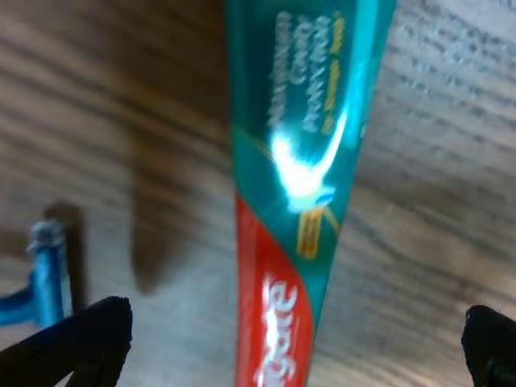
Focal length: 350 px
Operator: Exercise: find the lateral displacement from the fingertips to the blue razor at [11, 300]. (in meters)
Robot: 0.074 m left to line up with the blue razor at [11, 300].
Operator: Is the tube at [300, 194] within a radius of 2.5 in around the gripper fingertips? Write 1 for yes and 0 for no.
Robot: 1
